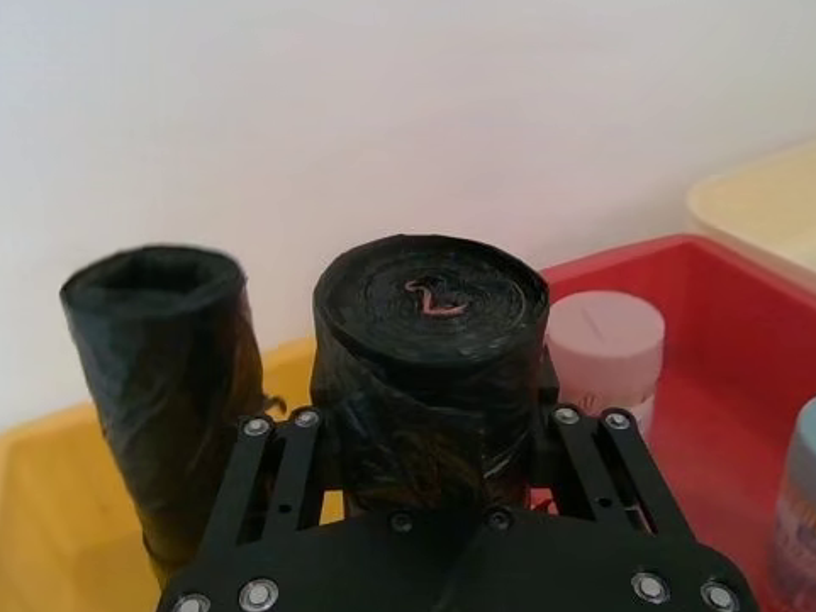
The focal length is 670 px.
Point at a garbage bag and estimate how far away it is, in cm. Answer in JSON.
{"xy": [160, 319], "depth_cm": 16.3}
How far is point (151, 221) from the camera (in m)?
0.332
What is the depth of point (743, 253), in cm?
34.6
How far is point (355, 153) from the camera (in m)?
0.366
